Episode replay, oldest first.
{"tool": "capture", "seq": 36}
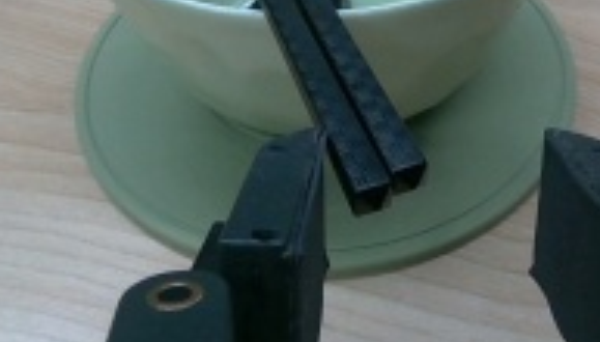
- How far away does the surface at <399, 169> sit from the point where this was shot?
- About 8.5cm.
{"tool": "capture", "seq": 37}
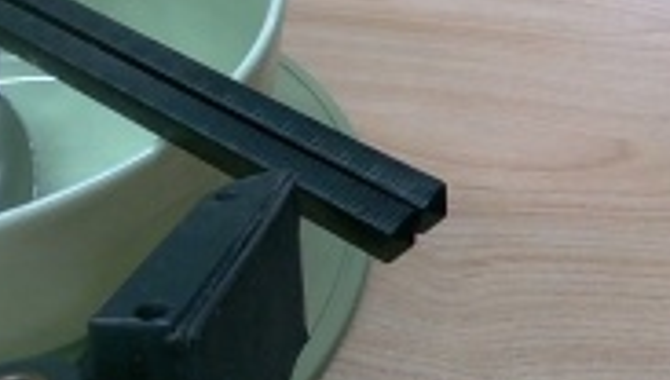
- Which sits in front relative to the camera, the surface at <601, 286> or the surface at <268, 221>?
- The surface at <268, 221>.
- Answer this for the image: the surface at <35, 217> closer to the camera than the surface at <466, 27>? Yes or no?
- Yes.
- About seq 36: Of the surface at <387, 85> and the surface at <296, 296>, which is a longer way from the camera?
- The surface at <387, 85>.
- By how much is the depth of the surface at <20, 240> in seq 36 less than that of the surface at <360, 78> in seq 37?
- 4.0cm.
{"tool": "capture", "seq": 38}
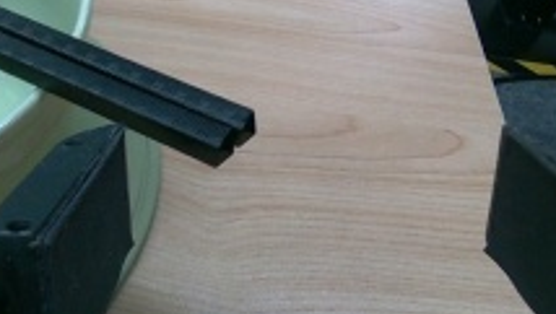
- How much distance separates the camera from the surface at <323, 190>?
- About 19.2cm.
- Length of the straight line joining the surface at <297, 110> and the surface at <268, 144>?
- About 2.1cm.
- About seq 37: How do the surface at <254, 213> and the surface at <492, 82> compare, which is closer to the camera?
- The surface at <254, 213>.
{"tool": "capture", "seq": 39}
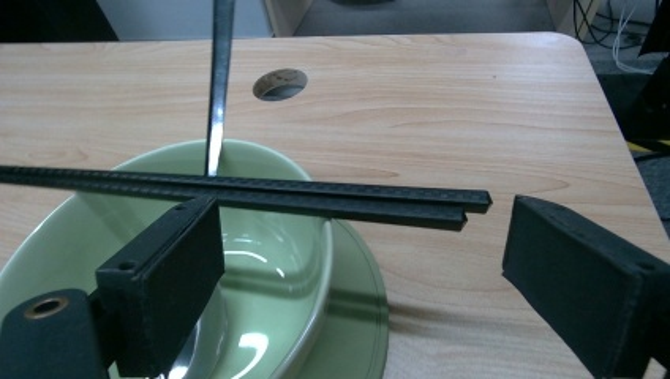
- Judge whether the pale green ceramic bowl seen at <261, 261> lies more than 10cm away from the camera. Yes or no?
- Yes.
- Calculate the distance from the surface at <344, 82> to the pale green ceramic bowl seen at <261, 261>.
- About 18.0cm.
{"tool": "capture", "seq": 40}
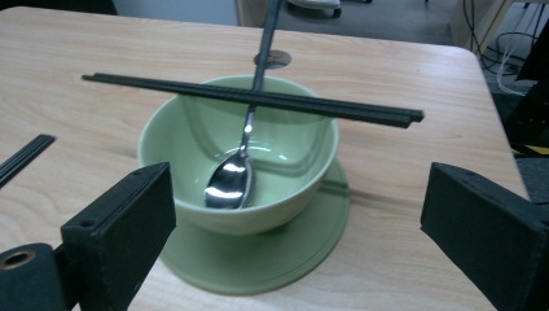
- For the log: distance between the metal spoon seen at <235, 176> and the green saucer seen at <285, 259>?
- About 6.4cm.
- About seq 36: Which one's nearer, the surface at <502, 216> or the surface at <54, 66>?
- The surface at <502, 216>.
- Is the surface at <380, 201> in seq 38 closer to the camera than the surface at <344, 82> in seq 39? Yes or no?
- Yes.
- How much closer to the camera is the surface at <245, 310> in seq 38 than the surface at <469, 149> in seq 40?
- 8.3cm.
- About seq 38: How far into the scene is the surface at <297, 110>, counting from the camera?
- About 21.2cm.
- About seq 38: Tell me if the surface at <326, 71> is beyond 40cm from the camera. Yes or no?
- No.
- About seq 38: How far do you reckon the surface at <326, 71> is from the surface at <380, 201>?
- About 6.2cm.
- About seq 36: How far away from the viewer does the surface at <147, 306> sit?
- About 6.9cm.
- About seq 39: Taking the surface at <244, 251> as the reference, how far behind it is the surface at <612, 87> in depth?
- About 91.9cm.
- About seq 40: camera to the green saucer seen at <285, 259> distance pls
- About 18.3cm.
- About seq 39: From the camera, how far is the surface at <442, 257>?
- About 17.9cm.
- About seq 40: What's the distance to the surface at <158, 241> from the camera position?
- About 8.0cm.
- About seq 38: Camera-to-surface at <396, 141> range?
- About 21.1cm.
